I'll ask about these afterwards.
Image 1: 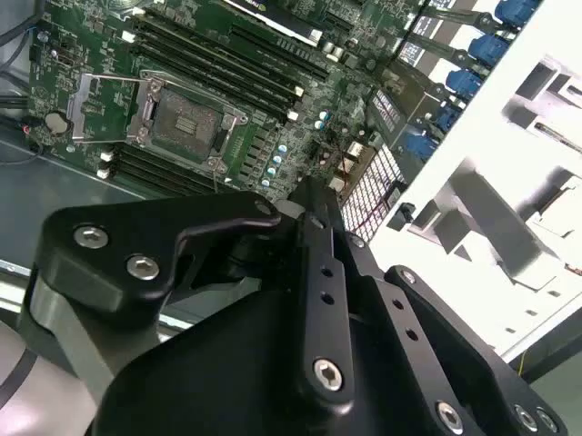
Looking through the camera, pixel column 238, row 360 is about 66 millimetres away.
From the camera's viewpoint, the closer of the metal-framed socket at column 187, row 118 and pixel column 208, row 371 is pixel column 208, row 371.
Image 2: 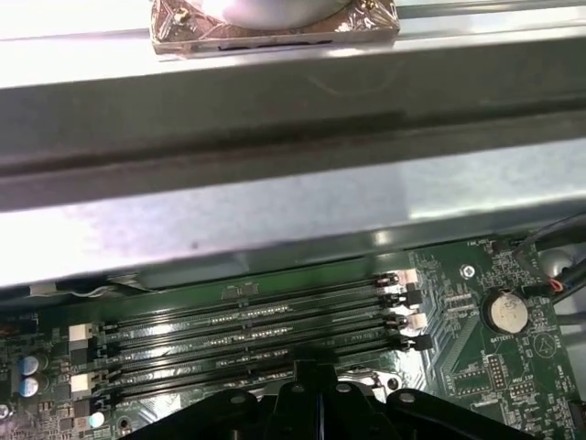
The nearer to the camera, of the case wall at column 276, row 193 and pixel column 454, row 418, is the case wall at column 276, row 193.
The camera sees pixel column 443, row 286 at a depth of 191 millimetres.
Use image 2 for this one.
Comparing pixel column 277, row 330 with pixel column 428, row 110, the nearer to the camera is pixel column 428, row 110.
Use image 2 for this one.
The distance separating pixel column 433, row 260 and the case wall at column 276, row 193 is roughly 176 millimetres.
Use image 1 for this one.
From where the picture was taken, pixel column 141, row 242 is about 76 millimetres away.
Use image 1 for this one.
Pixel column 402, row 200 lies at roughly 207 millimetres from the camera.
